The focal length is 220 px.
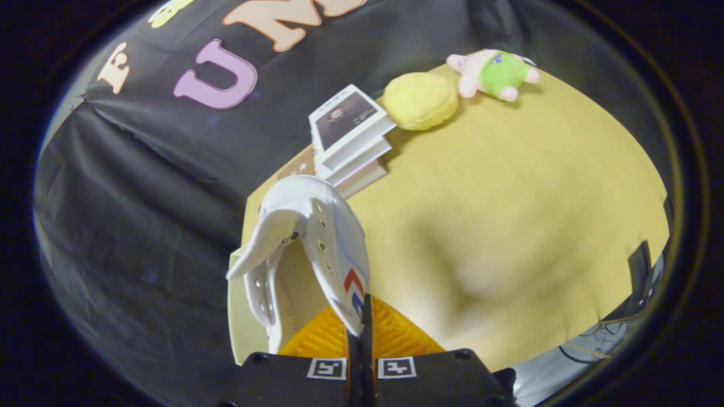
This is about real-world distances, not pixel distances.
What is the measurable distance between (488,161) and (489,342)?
35.5 cm

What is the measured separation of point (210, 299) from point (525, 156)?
3.672ft

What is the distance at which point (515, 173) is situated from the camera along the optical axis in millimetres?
313

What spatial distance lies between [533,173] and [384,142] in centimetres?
29.2

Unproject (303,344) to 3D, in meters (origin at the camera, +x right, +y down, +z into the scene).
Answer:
(-0.029, 0.078, 0.083)

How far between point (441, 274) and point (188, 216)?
3.240 ft

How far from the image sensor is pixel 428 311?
307 millimetres

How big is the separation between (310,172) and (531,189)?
0.51 metres

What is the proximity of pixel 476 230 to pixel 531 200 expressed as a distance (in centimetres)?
11.4

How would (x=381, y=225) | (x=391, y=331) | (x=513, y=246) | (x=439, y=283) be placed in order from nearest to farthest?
(x=391, y=331) → (x=513, y=246) → (x=439, y=283) → (x=381, y=225)

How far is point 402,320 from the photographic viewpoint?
0.11 m

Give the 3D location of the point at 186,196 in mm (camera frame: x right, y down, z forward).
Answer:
(-790, -52, 763)

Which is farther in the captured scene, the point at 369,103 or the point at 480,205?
the point at 369,103

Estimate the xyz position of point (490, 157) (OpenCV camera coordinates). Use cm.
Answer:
(23.7, -10.2, 35.3)

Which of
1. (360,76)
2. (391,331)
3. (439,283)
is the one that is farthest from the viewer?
(360,76)

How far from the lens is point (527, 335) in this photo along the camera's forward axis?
7.74 inches

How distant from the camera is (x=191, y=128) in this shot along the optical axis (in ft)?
2.21

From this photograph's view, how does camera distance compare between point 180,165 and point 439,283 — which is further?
point 180,165

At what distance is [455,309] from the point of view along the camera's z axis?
286 millimetres

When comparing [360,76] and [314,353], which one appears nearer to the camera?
[314,353]

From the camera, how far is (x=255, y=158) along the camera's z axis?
0.88 m

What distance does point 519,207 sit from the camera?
291 millimetres

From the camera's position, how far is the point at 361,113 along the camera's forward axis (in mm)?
435
